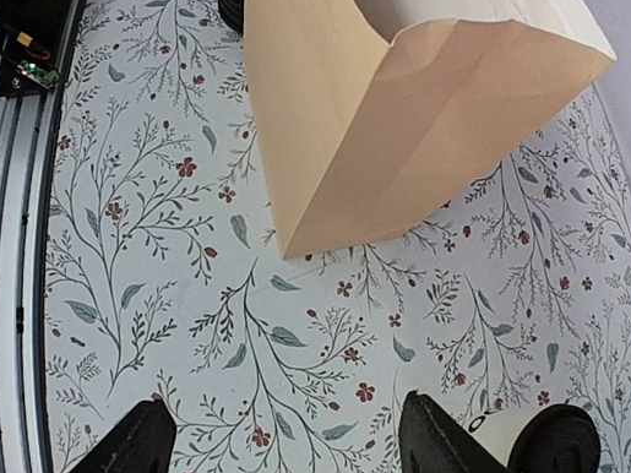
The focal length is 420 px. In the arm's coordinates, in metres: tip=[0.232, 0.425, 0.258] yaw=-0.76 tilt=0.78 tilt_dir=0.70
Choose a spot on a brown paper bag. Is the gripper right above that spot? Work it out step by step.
Brown paper bag: pixel (413, 43)
Where the gripper would land: (249, 370)
Gap right in the image: about 0.040 m
Gap up in the image: about 0.100 m
Image right, in the arm's axes = (cos(yaw), sin(yaw)) = (cos(-0.76), sin(-0.76)) = (0.725, -0.689)
Image up, in the arm's axes = (-sin(yaw), cos(yaw)) = (0.689, 0.725)
Move = gap right * image right + gap up * image up = 0.040 * (0.725, -0.689) + 0.100 * (0.689, 0.725) = (0.098, 0.045) m
New position = tip + move = (0.232, 0.425) + (0.098, 0.045) = (0.330, 0.470) m
Length of the move = sqrt(0.098^2 + 0.045^2) = 0.108 m
Lined up (within 0.02 m)? 0.108 >= 0.02, so no
